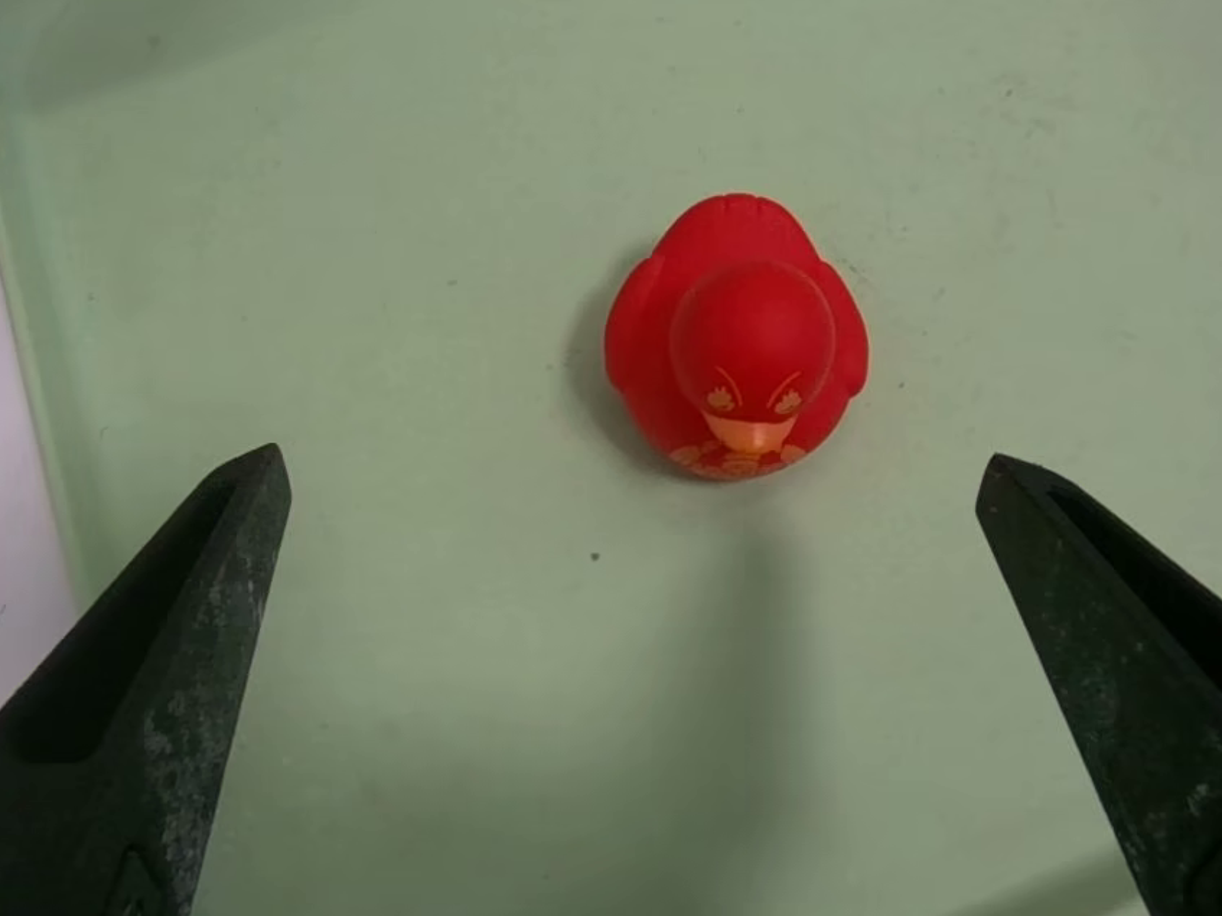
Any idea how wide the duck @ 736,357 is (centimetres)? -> My estimate is 4.5 centimetres.
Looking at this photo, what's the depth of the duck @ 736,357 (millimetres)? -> About 140 millimetres from the camera.
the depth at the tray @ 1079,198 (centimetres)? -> It's roughly 19.3 centimetres from the lens.
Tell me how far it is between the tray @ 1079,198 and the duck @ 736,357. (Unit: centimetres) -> Roughly 10.6 centimetres.
